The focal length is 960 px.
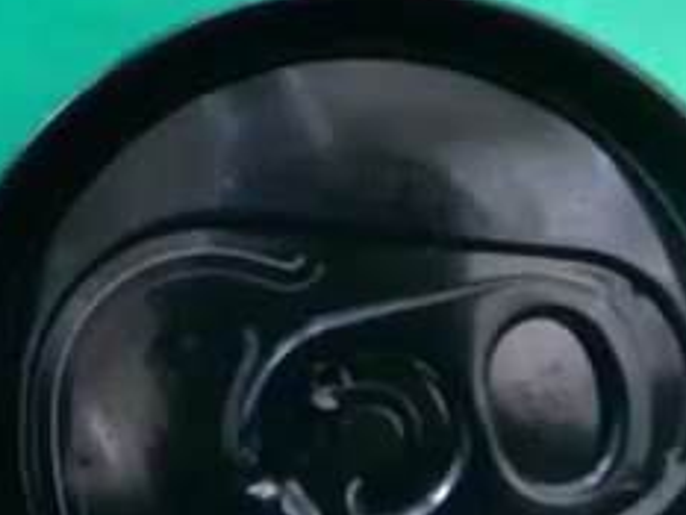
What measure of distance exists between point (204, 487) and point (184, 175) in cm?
2.4

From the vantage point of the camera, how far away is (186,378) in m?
0.072

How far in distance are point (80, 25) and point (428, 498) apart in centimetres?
20.2

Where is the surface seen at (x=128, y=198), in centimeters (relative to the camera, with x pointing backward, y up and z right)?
(-7.4, 0.5, -1.7)

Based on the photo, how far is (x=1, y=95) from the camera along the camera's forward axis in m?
0.242

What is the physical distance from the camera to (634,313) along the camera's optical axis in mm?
76

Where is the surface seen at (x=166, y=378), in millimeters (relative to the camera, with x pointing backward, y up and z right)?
(-72, -9, -14)

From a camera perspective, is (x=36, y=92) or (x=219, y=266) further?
(x=36, y=92)

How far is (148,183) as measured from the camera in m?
0.074

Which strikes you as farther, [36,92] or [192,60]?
[36,92]

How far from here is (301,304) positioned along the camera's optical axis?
0.073 meters

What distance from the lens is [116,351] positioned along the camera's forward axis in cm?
7.3

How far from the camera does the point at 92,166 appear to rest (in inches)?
2.88

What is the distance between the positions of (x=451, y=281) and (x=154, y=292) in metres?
0.023

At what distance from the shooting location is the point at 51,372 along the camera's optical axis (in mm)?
79

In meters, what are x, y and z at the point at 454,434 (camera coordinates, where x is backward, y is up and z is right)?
(-0.073, -0.013, 0.008)

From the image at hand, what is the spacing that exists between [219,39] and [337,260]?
0.064ft

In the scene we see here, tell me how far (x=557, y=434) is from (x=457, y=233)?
0.65 inches

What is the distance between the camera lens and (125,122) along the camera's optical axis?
2.90 inches
